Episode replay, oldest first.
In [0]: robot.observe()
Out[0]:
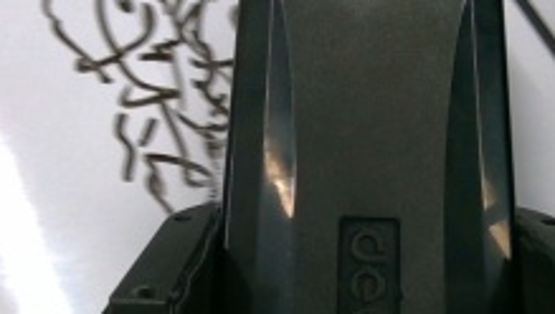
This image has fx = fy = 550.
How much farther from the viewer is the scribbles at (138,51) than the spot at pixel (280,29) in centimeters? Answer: 4.5 centimeters
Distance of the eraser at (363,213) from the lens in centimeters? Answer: 7.8 centimeters
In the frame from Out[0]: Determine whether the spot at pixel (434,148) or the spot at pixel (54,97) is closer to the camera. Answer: The spot at pixel (434,148)
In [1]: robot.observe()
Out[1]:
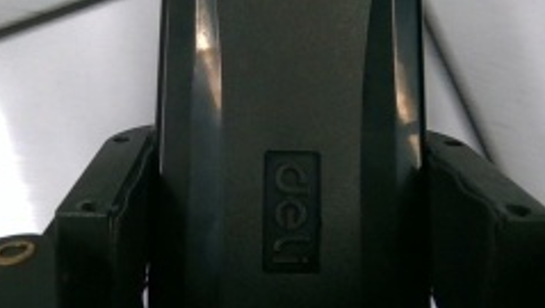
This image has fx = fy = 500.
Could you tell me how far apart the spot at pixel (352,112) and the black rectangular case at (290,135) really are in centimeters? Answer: 1.1 centimeters
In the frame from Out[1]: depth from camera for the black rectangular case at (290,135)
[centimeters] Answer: 7.8 centimeters
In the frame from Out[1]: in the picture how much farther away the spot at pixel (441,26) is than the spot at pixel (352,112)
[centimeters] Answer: 5.1 centimeters
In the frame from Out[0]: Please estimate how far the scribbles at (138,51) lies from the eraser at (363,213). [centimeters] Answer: 7.9 centimeters
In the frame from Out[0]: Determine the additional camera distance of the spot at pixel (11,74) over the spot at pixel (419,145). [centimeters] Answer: 5.2 centimeters
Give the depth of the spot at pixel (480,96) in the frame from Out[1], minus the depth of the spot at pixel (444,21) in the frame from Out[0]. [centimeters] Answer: 4.3 centimeters
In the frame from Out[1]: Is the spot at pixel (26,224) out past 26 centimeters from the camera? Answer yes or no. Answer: No
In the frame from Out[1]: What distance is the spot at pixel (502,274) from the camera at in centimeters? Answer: 6.5 centimeters
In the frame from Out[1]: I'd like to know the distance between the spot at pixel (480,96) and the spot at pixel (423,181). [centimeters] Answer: 6.1 centimeters
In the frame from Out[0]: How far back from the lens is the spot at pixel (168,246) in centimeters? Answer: 7.7 centimeters
